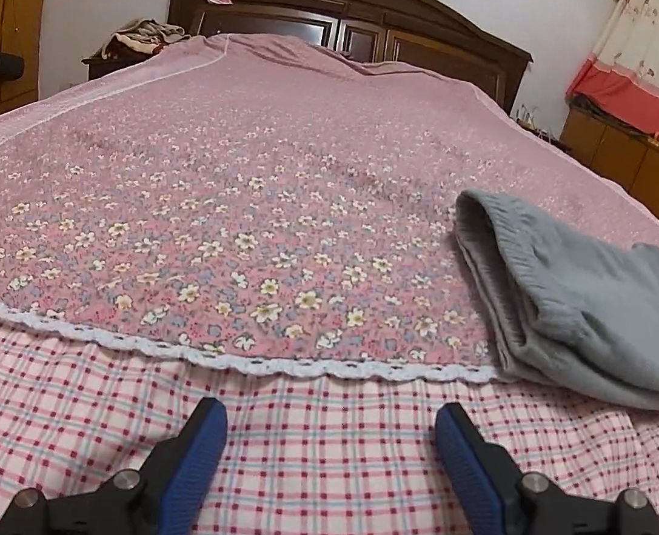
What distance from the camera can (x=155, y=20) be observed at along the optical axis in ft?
5.143

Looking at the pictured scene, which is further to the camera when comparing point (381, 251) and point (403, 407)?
point (381, 251)

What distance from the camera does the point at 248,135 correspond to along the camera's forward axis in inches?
14.24

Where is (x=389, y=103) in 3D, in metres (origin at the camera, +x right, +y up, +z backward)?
(0.135, 0.379, -0.795)

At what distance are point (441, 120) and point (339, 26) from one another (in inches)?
57.86

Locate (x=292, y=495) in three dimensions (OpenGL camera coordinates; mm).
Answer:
(-10, -60, -85)

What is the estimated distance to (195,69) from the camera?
0.919 meters

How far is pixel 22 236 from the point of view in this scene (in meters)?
0.163

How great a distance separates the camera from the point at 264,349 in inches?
4.95

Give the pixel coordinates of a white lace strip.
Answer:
(40, 320)

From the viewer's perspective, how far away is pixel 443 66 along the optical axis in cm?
191.9

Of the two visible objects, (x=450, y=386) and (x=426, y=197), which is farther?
(x=426, y=197)

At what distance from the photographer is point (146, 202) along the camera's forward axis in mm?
208

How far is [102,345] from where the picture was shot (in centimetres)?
11.1

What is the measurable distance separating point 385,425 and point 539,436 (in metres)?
0.061

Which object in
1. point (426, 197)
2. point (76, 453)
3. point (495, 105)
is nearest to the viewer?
point (76, 453)

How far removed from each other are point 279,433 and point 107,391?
57 millimetres

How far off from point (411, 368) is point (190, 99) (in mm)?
552
